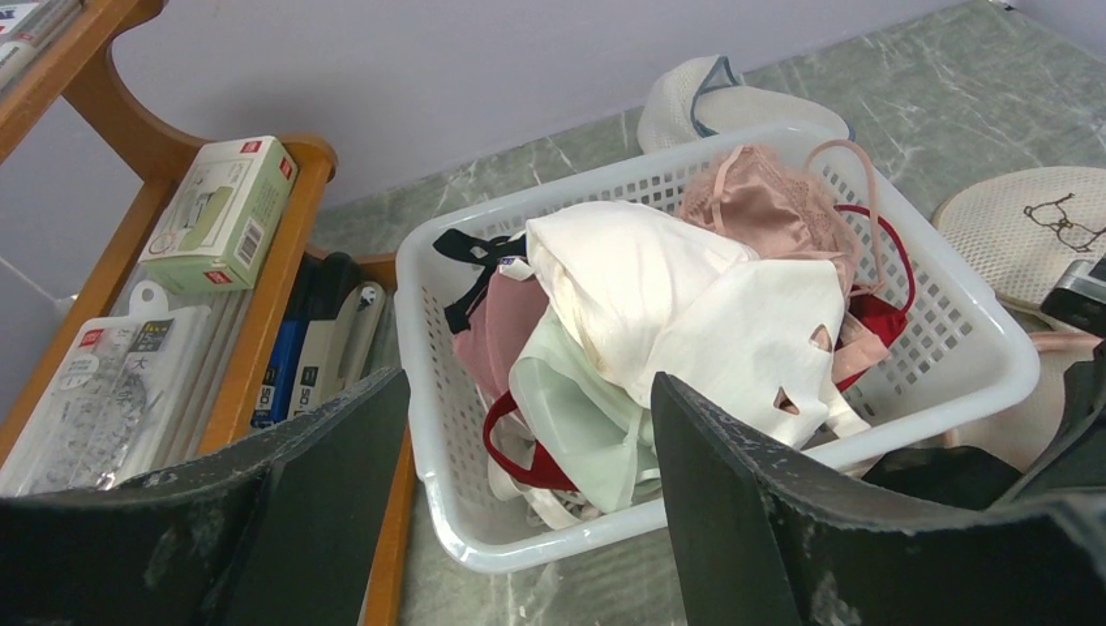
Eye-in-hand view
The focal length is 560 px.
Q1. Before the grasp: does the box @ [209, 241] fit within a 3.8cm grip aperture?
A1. Nope.

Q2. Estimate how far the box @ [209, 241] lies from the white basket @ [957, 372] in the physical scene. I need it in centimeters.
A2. 45.8cm.

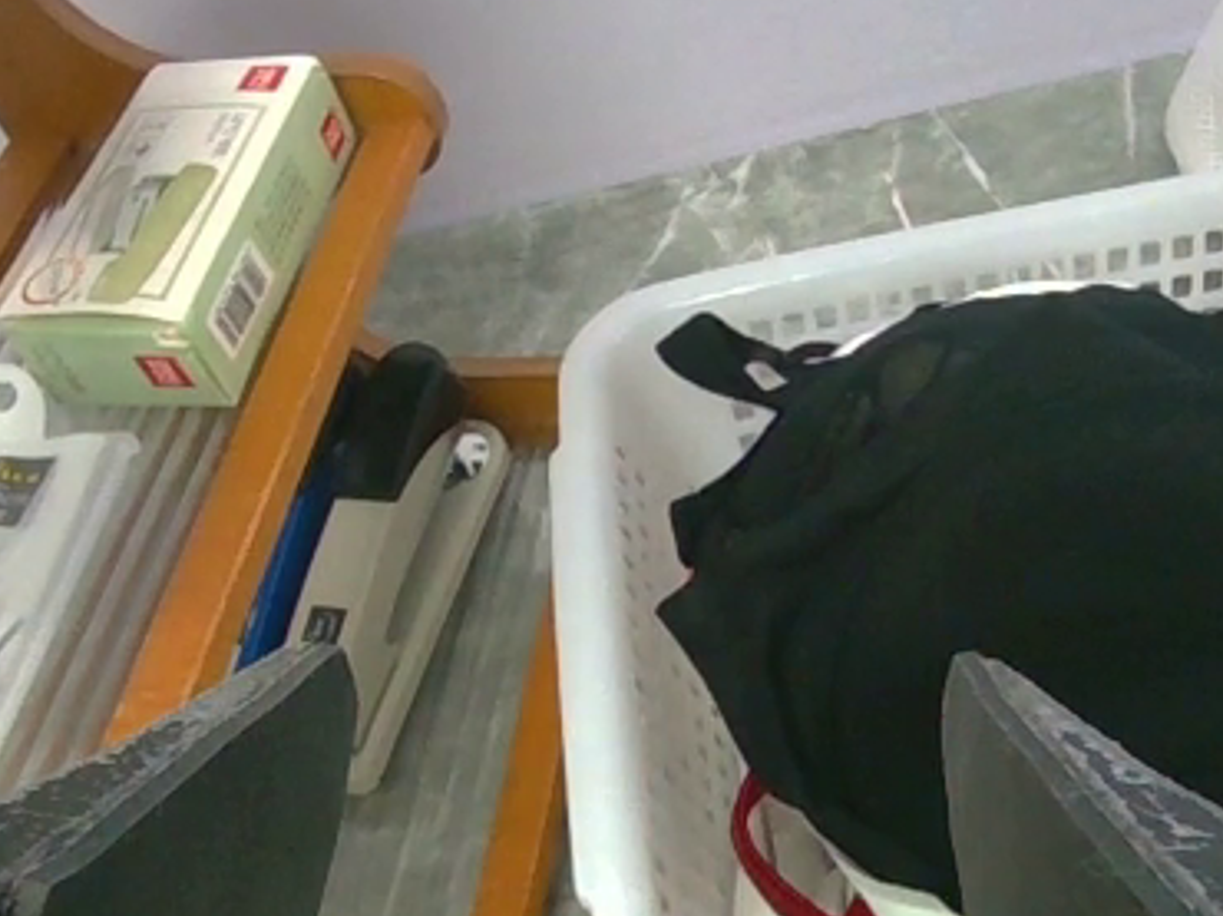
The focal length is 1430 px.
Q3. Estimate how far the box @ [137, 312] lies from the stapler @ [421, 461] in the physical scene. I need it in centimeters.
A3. 14.9cm.

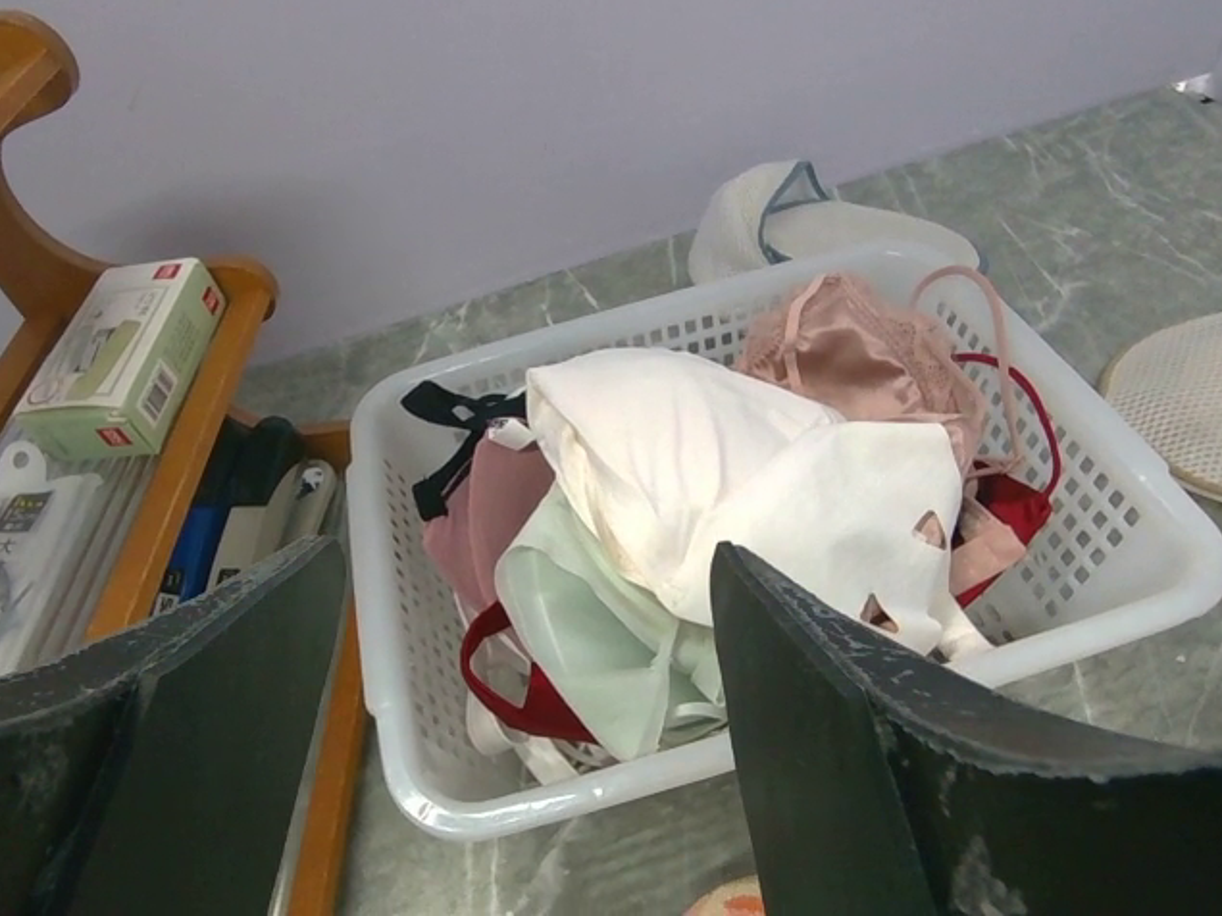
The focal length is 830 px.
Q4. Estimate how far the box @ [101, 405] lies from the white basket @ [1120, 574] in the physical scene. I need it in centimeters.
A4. 45.5cm.

